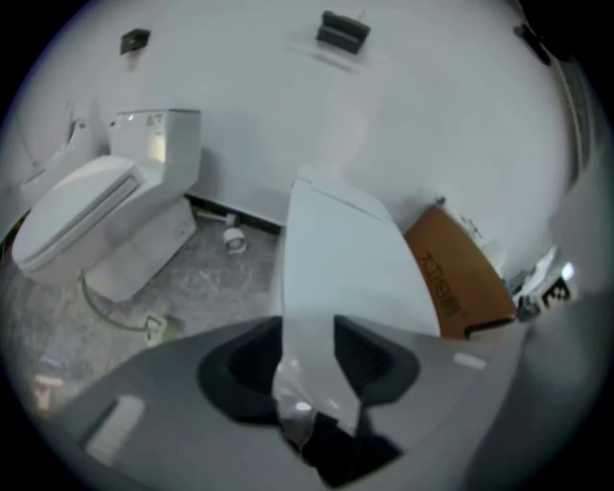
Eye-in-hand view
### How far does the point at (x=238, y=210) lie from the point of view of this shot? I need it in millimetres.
812

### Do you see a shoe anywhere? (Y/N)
N

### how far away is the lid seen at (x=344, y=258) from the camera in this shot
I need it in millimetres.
252

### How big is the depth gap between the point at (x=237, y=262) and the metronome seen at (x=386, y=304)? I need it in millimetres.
metronome not found

